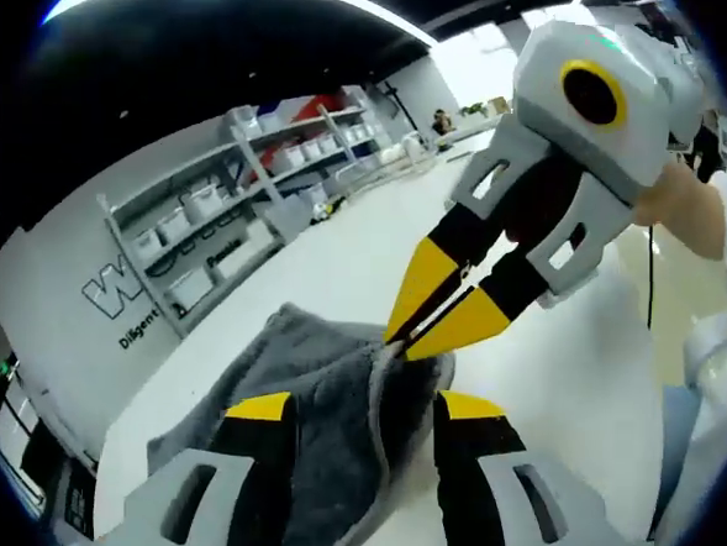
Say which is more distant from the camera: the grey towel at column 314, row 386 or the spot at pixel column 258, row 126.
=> The spot at pixel column 258, row 126.
